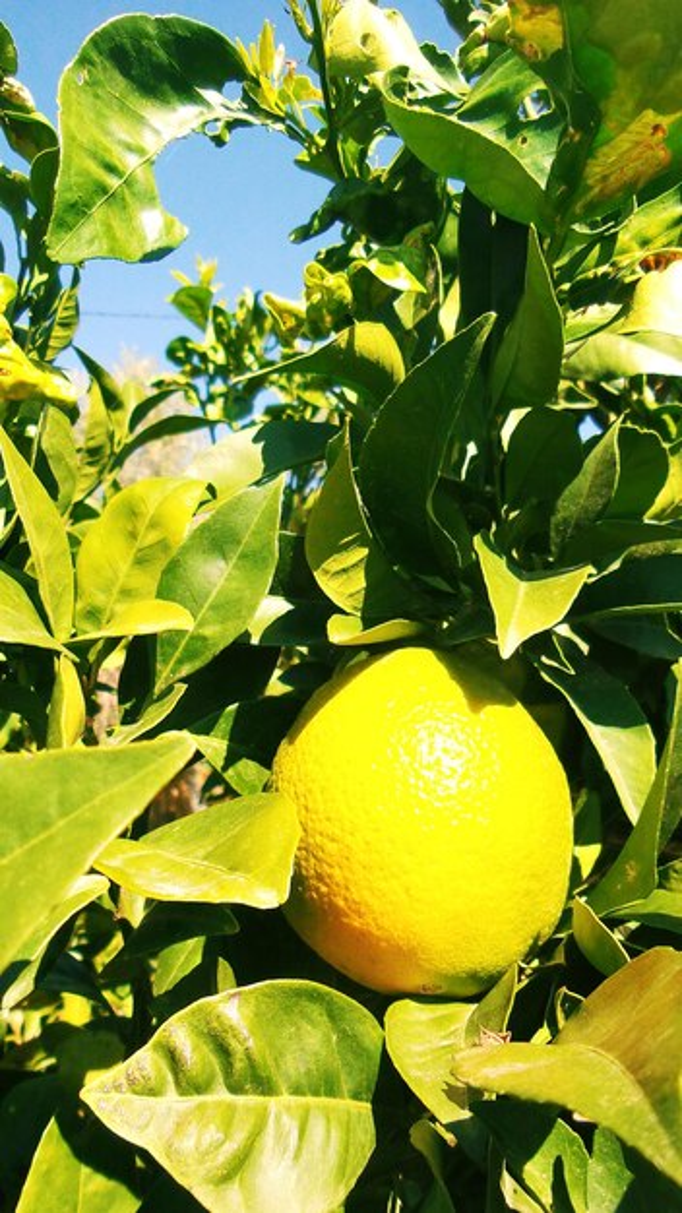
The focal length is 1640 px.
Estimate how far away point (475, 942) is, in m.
0.393
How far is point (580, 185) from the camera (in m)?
0.411
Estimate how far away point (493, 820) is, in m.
0.391
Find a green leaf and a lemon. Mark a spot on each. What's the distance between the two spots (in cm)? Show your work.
Green leaf: pixel (417, 450), depth ≈ 41.2 cm
Lemon: pixel (425, 824), depth ≈ 38.8 cm
Difference across the image ≈ 9.1 cm
Depth difference = 41.2 - 38.8 = 2.4 cm
Total distance = sqrt(difference across the image^2 + depth difference^2) = sqrt(9.1^2 + 2.4^2) = 9.4 cm
